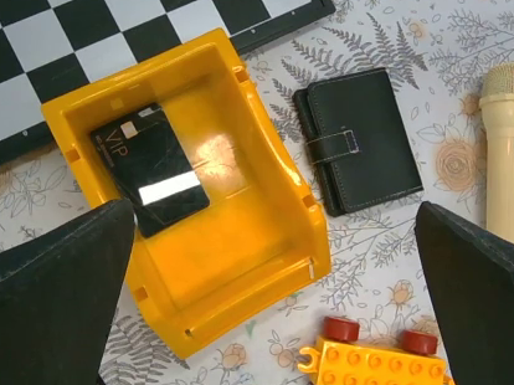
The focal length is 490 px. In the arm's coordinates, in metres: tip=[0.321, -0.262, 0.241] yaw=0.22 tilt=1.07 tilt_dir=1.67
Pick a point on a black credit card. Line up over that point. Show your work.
Black credit card: at (142, 153)
Going straight down, the gripper lands at: (212, 230)
Offset right in the picture: about -0.053 m
Offset up in the picture: about 0.054 m
Picture right, in the arm's axes = (cos(yaw), sin(yaw)) = (cos(0.22), sin(0.22)) = (0.976, 0.218)
Picture up, in the arm's axes = (-sin(yaw), cos(yaw)) = (-0.218, 0.976)
Move = offset right * picture right + offset up * picture up = -0.053 * (0.976, 0.218) + 0.054 * (-0.218, 0.976) = (-0.064, 0.041) m
New position = tip + move = (0.321, -0.262) + (-0.064, 0.041) = (0.257, -0.221) m
Distance to move = sqrt((-0.064)^2 + 0.041^2) = 0.076 m
Already lined up (within 0.02 m)? 0.076 >= 0.02, so no
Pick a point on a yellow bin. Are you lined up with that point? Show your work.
Yellow bin: at (230, 261)
Going straight down, the gripper lands at: (212, 230)
Offset right in the picture: about 0.014 m
Offset up in the picture: about -0.024 m
Picture right, in the arm's axes = (cos(yaw), sin(yaw)) = (cos(0.22), sin(0.22)) = (0.976, 0.218)
Picture up, in the arm's axes = (-sin(yaw), cos(yaw)) = (-0.218, 0.976)
Move = offset right * picture right + offset up * picture up = 0.014 * (0.976, 0.218) + (-0.024) * (-0.218, 0.976) = (0.019, -0.020) m
New position = tip + move = (0.321, -0.262) + (0.019, -0.020) = (0.340, -0.282) m
Distance to move = sqrt(0.019^2 + (-0.020)^2) = 0.028 m
Lined up (within 0.02 m)? 0.028 >= 0.02, so no
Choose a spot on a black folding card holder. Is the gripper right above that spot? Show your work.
Black folding card holder: at (351, 122)
Going straight down, the gripper lands at: (212, 230)
Offset right in the picture: about 0.105 m
Offset up in the picture: about 0.083 m
Picture right, in the arm's axes = (cos(yaw), sin(yaw)) = (cos(0.22), sin(0.22)) = (0.976, 0.218)
Picture up, in the arm's axes = (-sin(yaw), cos(yaw)) = (-0.218, 0.976)
Move = offset right * picture right + offset up * picture up = 0.105 * (0.976, 0.218) + 0.083 * (-0.218, 0.976) = (0.084, 0.104) m
New position = tip + move = (0.321, -0.262) + (0.084, 0.104) = (0.405, -0.158) m
Distance to move = sqrt(0.084^2 + 0.104^2) = 0.134 m
Lined up (within 0.02 m)? 0.134 >= 0.02, so no
